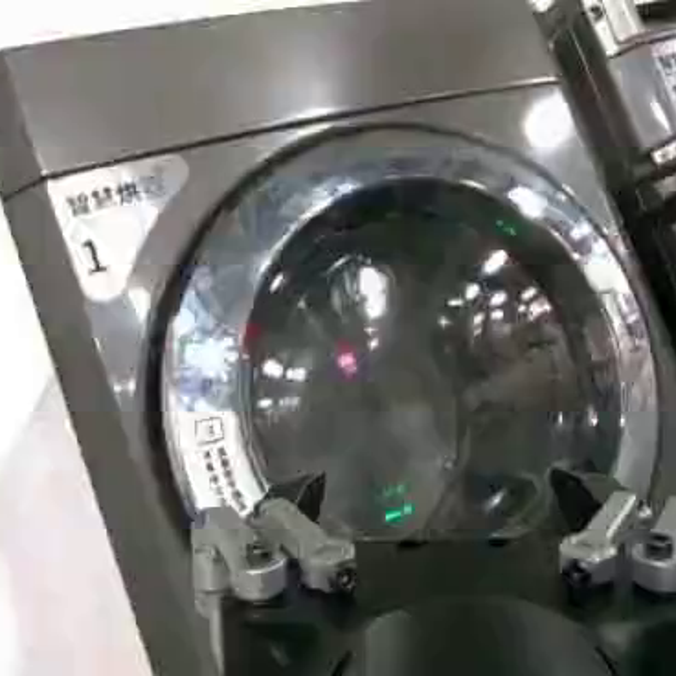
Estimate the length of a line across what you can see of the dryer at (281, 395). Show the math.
True size: about 62.2 cm
Opposite edges: (86, 458), (637, 282)
Size in pixels = sqrt((637 - 86)^2 + (458 - 282)^2) = 578 px
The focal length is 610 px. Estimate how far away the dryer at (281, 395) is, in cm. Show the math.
Depth = focal length * true size / size in pixels = 610 * 62.2 / 578 = 65.6 cm
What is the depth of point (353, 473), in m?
0.672
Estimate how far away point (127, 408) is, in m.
0.554
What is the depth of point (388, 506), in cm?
67.8
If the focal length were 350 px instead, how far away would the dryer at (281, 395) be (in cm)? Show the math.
Depth = focal length * true size / size in pixels = 350 * 62.2 / 578 = 37.7 cm
